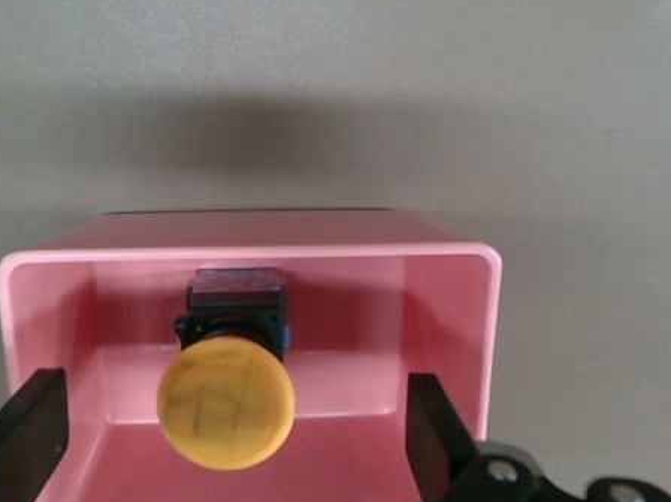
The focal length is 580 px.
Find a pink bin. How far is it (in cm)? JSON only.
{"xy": [393, 298], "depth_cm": 24.6}
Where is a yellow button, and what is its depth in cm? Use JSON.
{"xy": [224, 395], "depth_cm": 15.4}
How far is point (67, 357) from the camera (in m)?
0.201
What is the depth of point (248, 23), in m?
0.222
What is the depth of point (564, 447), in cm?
26.7
